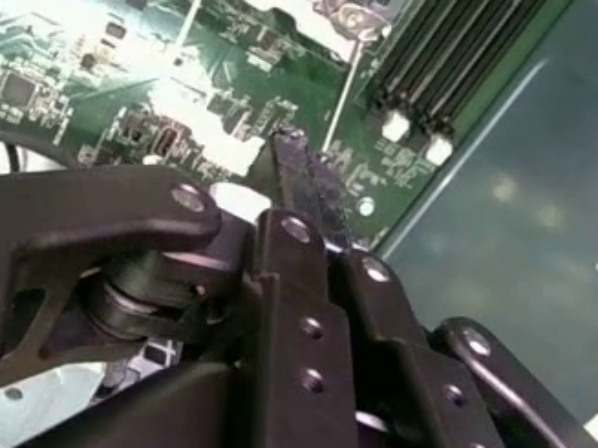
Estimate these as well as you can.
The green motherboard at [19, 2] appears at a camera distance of 25.4 cm.
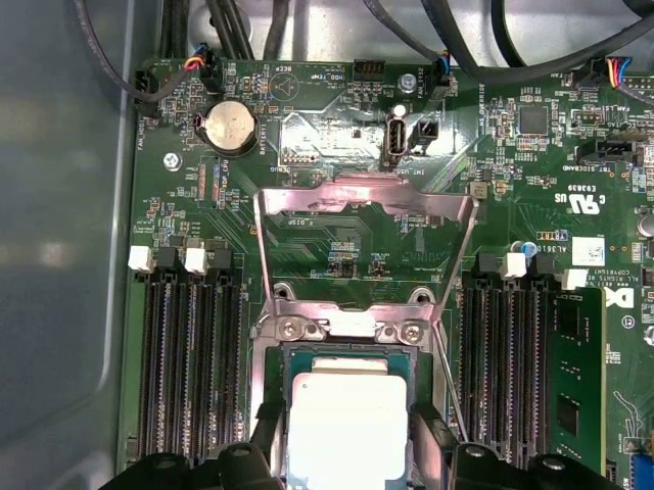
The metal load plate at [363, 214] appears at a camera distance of 16.3 cm.
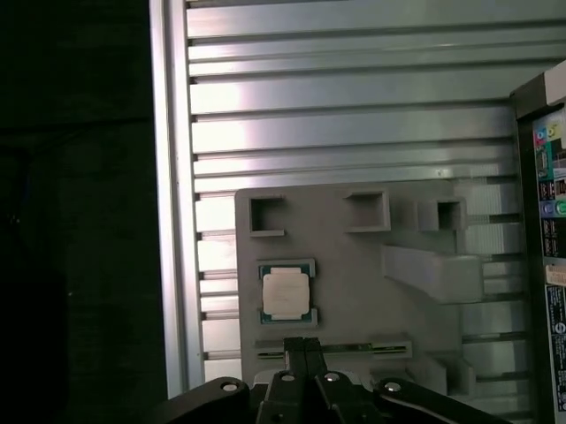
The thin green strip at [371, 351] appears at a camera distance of 32.2 cm.
